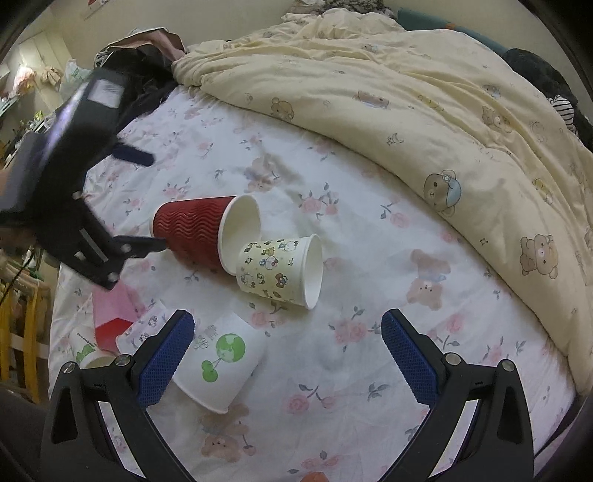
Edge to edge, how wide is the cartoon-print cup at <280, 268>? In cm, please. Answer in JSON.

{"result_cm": 5.7}

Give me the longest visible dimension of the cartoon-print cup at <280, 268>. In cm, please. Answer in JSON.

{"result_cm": 8.7}

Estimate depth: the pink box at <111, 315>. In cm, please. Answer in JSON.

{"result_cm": 18.8}

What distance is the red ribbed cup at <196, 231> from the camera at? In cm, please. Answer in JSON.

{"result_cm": 21.3}

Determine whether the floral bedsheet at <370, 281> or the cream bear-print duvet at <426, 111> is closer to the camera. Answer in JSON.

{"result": "floral bedsheet"}

